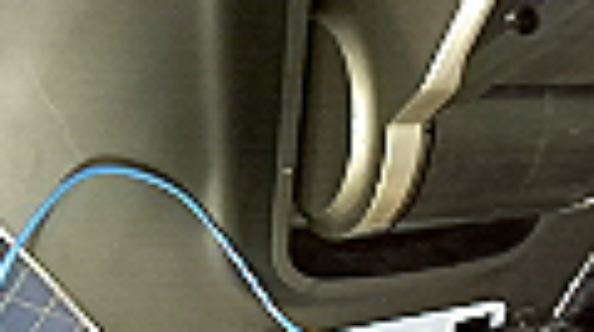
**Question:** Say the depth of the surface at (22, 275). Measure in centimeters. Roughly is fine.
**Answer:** 54 cm.

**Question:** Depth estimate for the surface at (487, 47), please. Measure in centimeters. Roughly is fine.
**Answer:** 17 cm.

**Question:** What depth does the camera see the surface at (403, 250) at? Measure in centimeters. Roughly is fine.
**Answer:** 33 cm.

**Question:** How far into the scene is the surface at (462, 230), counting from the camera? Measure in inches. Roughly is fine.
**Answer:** 14 in.

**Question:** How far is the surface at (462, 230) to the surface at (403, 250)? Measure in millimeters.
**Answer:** 60 mm.

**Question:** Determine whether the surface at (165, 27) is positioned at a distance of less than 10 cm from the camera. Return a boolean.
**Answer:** False

